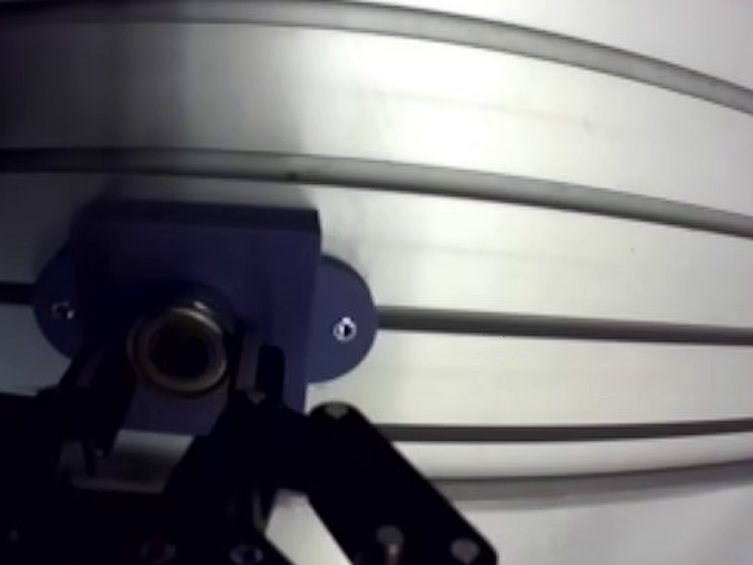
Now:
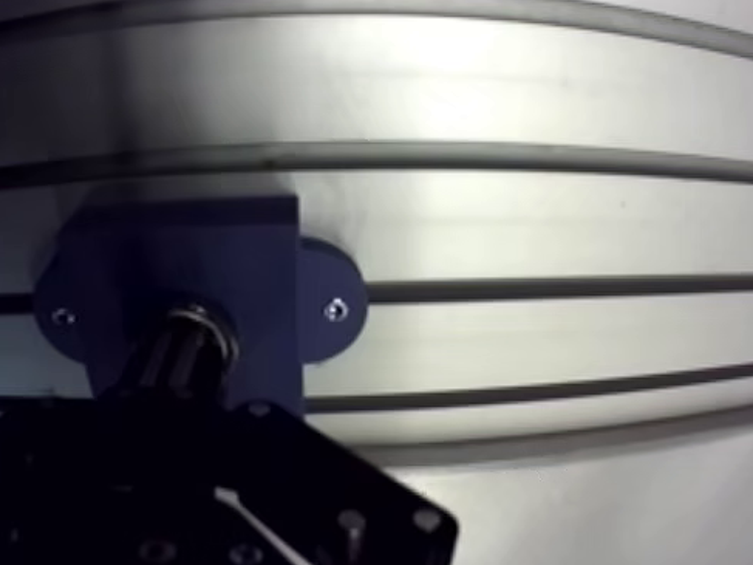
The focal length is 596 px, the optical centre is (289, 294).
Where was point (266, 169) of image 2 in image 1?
[289, 181]
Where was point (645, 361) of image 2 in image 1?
[640, 409]
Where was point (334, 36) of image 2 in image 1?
[370, 55]
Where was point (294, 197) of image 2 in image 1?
[315, 212]
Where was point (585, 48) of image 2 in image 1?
[608, 92]
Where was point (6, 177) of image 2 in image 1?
[22, 161]
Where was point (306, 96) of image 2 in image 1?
[337, 111]
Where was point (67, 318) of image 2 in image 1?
[67, 312]
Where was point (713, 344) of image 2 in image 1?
[707, 397]
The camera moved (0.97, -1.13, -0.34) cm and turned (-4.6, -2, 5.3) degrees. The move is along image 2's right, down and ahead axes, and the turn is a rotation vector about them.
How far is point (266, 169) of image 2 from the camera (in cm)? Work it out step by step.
Same point in image 1: (289, 181)
Lens distortion: small
Without the rotation = (289, 181) rotated by (4.6, 2, -5.3) degrees = (297, 130)
Disparity in y = 130 - 169 = -39 px
Pixels from centre = 130 - 294 = -164 px
Depth = (focal length × move down - pixels from centre × move ahead) / disparity = (596 × (-1.13) - (-164) × (-0.34)) / (-39) = (-673.48 - 55.76) / (-39) = -729.24 / (-39) = 18.7 cm
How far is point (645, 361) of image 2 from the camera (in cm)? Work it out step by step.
Same point in image 1: (640, 409)
Lens distortion: too large to triangulate
Depth by eye ≈ 22.3 cm
